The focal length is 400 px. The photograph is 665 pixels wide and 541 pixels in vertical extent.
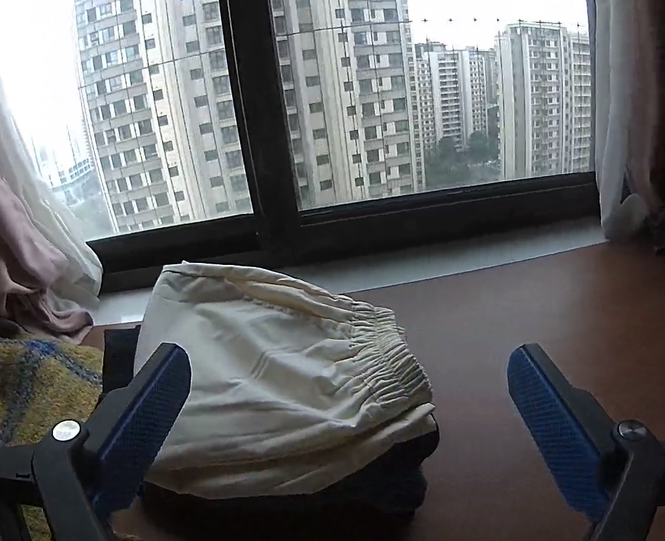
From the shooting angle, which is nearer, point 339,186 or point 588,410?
point 588,410

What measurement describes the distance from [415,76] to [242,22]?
32.2 centimetres

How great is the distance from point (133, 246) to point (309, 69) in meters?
0.503

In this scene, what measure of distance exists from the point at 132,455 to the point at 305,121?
2.225 feet

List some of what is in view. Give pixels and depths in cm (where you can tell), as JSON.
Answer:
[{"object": "brown table", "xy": [602, 314], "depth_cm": 50.5}, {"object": "dark folded garment", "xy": [392, 486], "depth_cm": 28.1}, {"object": "pale window sill", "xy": [485, 251]}]

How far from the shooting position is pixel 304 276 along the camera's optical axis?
2.401 feet

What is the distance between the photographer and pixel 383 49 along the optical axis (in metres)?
0.630

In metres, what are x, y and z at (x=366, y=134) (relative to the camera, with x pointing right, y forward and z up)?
(0.062, 0.707, 0.248)

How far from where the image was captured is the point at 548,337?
49.1 centimetres

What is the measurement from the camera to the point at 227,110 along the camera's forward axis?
2.228ft

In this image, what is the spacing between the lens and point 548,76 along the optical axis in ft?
2.184

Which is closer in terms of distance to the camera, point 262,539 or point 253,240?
point 262,539

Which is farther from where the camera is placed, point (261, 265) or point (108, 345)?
point (261, 265)

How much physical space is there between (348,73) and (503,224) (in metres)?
0.433

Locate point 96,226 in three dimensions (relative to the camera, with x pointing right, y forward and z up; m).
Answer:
(-0.511, 0.761, 0.084)

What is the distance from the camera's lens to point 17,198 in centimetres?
55.4

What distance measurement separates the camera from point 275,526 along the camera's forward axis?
1.074 ft

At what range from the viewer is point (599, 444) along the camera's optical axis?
0.066 m
